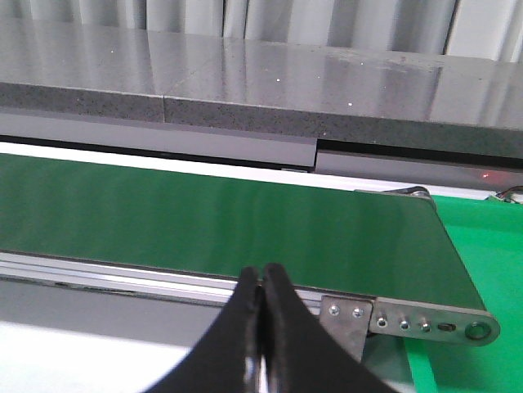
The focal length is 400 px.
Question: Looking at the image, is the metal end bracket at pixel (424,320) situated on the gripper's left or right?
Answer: right

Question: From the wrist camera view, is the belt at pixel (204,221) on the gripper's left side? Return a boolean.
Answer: true

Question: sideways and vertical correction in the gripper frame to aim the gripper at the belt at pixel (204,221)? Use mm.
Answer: left 50 mm, then down 74 mm

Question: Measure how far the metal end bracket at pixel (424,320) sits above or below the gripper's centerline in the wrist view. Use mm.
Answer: down 104 mm

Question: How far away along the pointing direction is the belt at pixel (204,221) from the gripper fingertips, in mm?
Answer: 207 mm

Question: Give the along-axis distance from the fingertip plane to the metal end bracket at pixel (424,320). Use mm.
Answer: 121 mm

